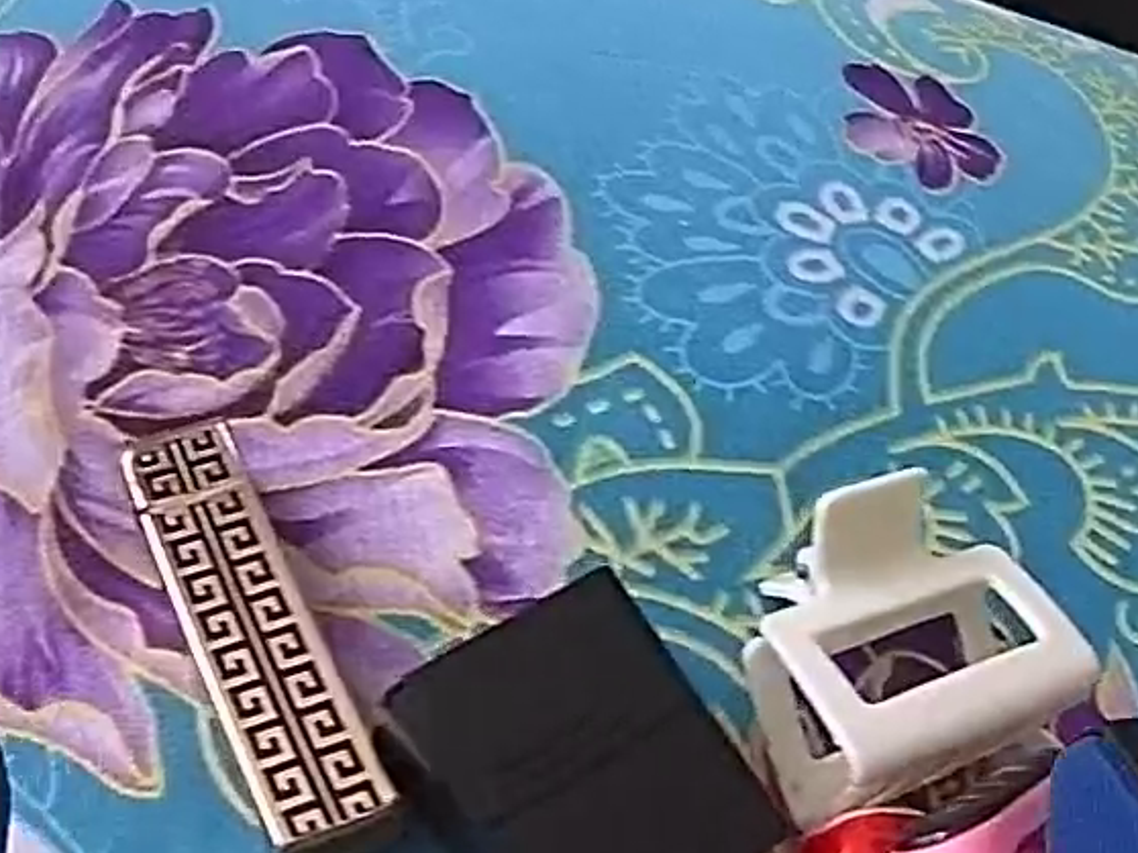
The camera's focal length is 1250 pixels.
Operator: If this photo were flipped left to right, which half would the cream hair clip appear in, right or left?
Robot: left
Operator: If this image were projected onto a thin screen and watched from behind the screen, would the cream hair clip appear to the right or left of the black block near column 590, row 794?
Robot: left
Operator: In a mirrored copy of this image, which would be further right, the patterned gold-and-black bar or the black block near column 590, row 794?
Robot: the patterned gold-and-black bar
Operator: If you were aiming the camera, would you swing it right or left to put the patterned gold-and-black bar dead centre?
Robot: left
